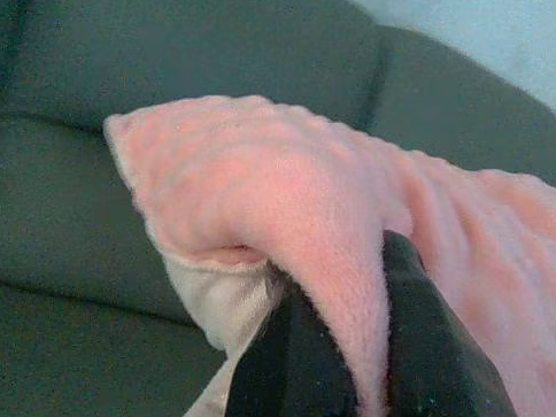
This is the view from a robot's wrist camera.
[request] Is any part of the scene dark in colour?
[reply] Yes, several parts are dark.
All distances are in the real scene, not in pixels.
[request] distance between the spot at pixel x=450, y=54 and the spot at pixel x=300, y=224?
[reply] Looks like 831 millimeters.
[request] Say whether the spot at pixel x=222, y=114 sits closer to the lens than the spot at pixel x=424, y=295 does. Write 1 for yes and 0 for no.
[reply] 0
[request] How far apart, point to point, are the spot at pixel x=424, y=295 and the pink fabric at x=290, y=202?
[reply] The distance is about 24 millimeters.
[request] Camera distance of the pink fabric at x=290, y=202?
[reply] I'd say 72 millimeters.
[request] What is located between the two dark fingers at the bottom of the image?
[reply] A fold of the pink cloth is between the two dark fingers.
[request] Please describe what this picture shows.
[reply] A dark gripper is holding a soft pink cloth with a whitish underside in front of a dark, cushioned surface that resembles a sofa.
